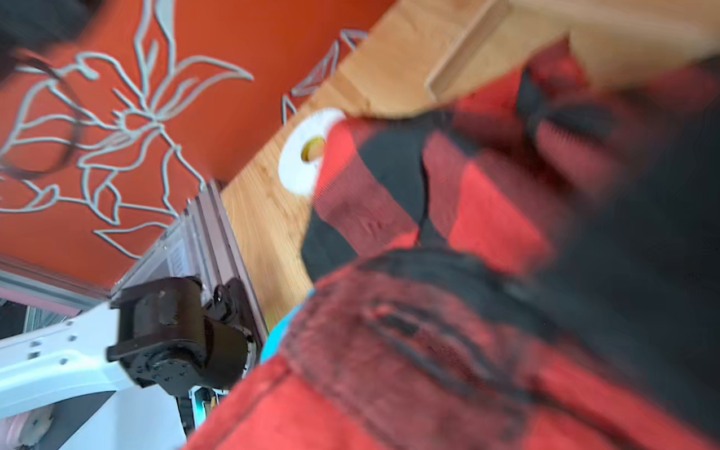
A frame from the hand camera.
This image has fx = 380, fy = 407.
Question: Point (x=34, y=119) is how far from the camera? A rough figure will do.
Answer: 18 in.

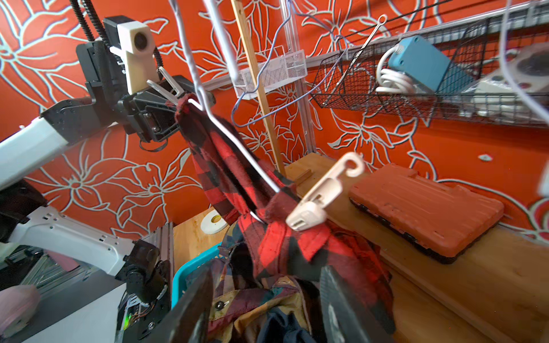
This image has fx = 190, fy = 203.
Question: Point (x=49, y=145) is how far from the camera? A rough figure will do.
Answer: 13 in.

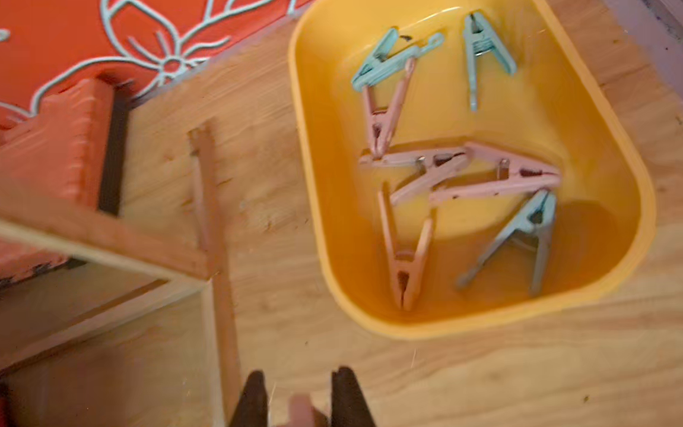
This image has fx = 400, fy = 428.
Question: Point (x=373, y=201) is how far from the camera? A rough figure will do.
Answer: 12 in.

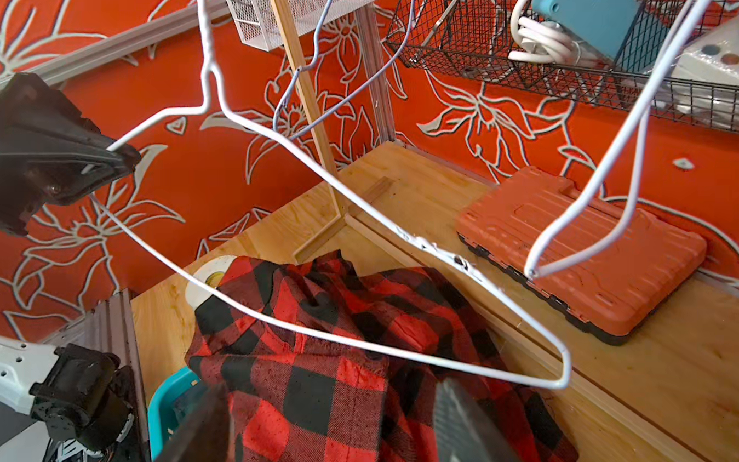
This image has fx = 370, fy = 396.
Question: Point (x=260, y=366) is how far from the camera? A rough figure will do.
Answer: 12 in.

